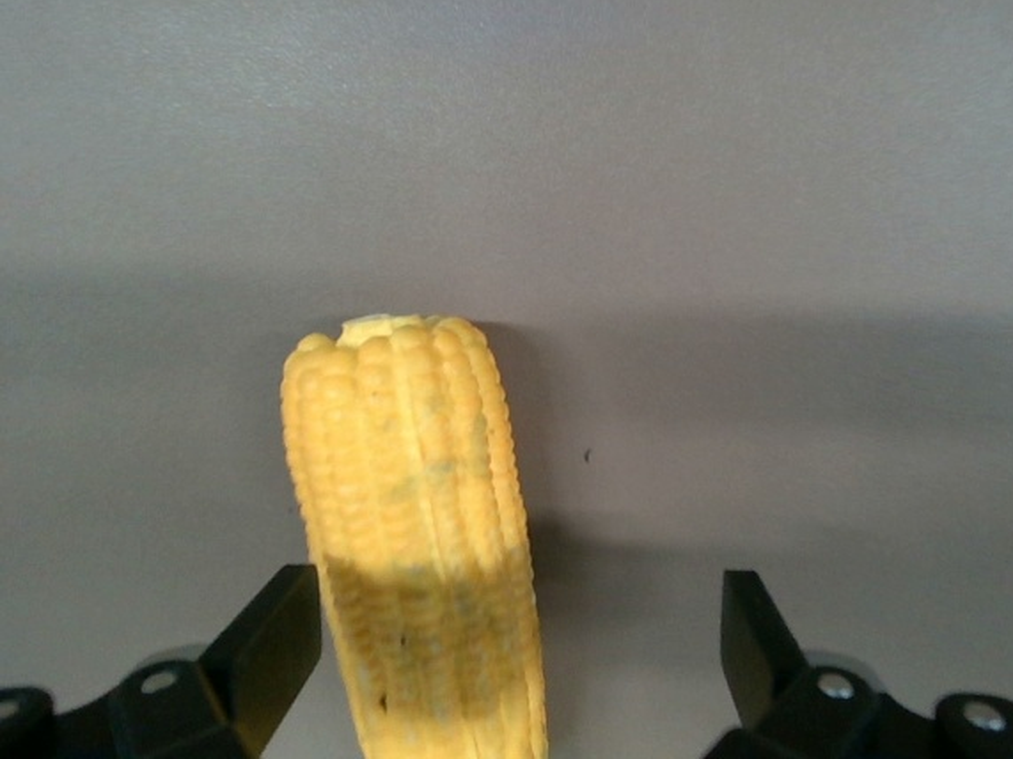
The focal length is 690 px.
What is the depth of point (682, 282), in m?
0.177
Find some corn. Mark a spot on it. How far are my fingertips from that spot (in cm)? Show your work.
Where the fingertips would meet: at (526, 586), depth ≈ 16.4 cm
Corn: at (396, 414), depth ≈ 14.2 cm
Forward = object depth - fingertip depth = 14.2 - 16.4 = -2.2 cm
Right of the fingertips ≈ -2.5 cm
Down from the fingertips ≈ -4.4 cm
Straight-line distance = √(forward² + right² + down²) = √((-2.2)² + (-2.5)² + (-4.4)²) = 5.5 cm
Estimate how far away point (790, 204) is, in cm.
17.3
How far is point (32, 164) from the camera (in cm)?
17.8
